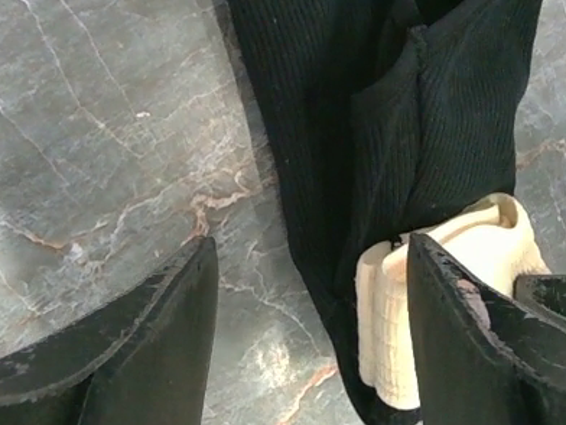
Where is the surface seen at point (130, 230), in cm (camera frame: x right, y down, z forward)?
(-4.0, 0.5, 16.9)

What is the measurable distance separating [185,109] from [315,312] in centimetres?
7.3

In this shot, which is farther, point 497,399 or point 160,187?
point 160,187

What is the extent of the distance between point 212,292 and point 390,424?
6.7cm

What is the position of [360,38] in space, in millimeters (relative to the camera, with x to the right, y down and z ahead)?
(22, -50, 176)

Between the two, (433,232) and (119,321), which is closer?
(119,321)

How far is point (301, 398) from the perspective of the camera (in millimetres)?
196

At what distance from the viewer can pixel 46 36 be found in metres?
0.15

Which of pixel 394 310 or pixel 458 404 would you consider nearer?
pixel 458 404

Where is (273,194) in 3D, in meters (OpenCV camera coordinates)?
(-0.002, -0.005, 0.182)

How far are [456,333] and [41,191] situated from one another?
111 millimetres

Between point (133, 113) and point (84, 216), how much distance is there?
0.096 ft

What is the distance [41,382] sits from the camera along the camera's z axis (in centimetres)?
7.1

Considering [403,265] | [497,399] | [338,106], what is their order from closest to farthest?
[497,399], [403,265], [338,106]

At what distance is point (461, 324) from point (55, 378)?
0.06m

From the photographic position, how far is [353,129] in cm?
16.5

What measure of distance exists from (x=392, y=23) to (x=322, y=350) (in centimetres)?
10.1

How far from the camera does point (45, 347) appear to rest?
87 millimetres

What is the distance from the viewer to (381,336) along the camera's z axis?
6.29 inches

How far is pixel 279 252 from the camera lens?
0.610ft

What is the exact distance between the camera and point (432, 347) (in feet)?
0.38

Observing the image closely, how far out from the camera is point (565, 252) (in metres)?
0.23

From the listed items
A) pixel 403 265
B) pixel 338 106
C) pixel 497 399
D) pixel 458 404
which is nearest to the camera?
pixel 497 399
